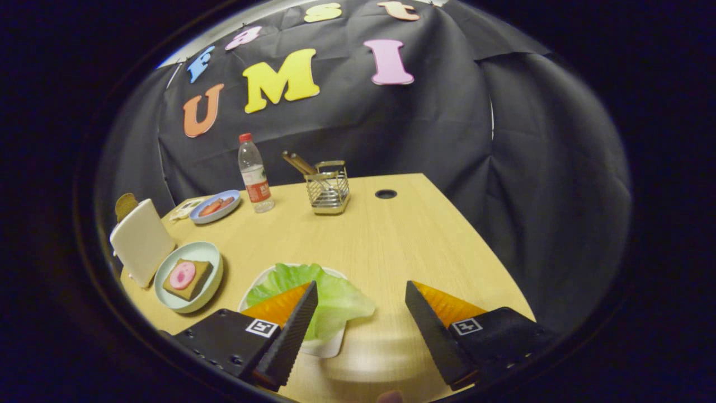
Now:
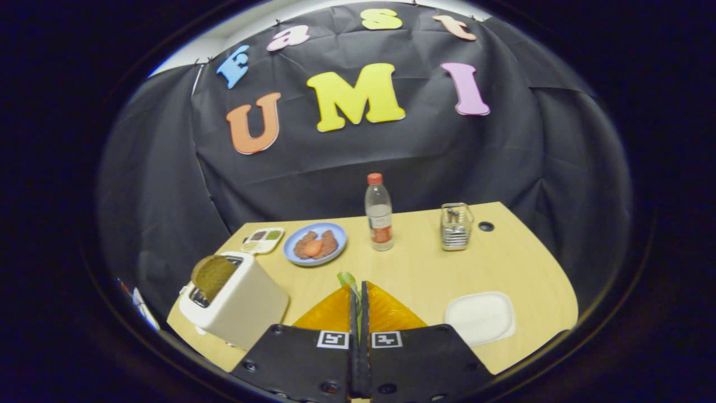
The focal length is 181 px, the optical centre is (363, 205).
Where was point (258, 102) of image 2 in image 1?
[207, 92]
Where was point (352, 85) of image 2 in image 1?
[276, 70]
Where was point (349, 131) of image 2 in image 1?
[271, 110]
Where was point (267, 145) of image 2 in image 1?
[207, 128]
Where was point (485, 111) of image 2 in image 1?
[408, 80]
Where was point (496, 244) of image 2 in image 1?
[386, 212]
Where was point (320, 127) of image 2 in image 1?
[247, 110]
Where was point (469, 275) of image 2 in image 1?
[321, 242]
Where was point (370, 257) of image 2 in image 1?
[245, 218]
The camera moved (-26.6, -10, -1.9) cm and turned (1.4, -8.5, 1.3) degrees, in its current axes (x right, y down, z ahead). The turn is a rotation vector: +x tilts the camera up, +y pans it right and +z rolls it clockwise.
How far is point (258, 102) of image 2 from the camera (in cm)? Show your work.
Match in image 1: (207, 92)
Lens distortion: too large to triangulate
Depth by eye ≈ 59.3 cm
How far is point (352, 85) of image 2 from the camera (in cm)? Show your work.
Match in image 1: (276, 70)
Lens distortion: too large to triangulate
Depth by eye ≈ 56.2 cm
